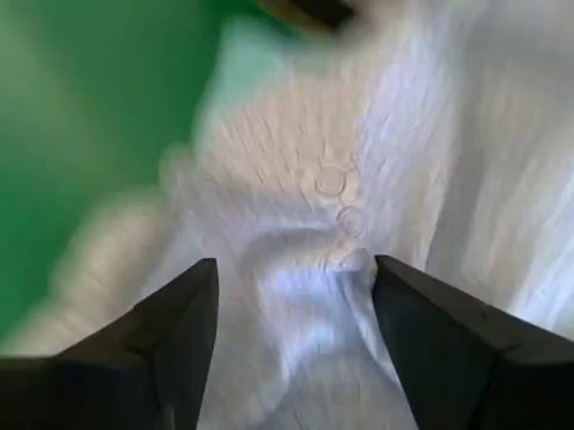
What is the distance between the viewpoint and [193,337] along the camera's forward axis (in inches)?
3.20

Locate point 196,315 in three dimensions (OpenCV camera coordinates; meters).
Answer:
(-0.019, 0.022, 0.082)

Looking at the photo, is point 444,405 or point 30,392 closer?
point 30,392

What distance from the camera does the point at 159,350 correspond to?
0.061 m

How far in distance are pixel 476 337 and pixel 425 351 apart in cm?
1.6

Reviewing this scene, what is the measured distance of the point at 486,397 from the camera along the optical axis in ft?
0.208

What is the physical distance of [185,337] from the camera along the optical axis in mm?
75

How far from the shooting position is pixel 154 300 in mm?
76

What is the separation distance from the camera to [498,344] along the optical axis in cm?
6.5

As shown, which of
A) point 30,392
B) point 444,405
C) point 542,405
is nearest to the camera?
point 30,392

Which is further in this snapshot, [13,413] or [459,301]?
[459,301]

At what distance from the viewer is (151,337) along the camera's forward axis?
62mm

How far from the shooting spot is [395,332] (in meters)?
0.092

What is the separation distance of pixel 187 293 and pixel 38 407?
0.151 feet

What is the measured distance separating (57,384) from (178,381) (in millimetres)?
41

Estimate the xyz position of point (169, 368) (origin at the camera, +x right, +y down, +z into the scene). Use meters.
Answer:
(-0.021, 0.027, 0.066)

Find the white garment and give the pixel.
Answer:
[414, 142]

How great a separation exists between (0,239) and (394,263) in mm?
175
